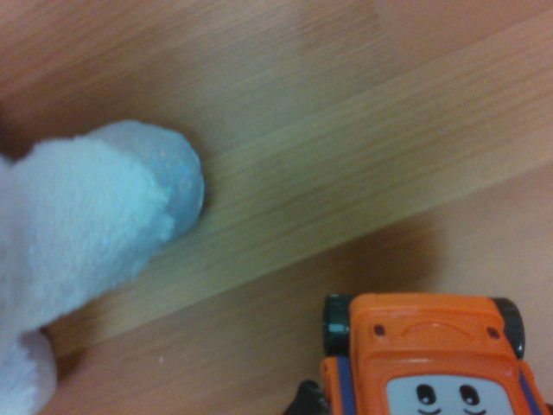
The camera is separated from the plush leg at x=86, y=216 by 4.9 inches.
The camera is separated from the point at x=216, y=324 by 7.1 inches.
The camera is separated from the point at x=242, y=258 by 6.9 inches.
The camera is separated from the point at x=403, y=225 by 6.7 inches.
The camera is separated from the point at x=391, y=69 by 6.4 inches.
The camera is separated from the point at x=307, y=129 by 6.5 inches.
